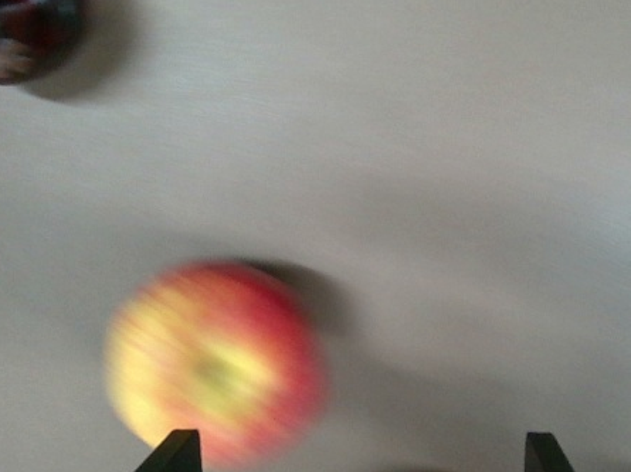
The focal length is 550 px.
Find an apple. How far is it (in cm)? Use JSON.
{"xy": [211, 347], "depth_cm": 18.6}
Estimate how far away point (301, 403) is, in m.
0.203
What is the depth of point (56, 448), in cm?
24.9
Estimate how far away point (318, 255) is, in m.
0.241
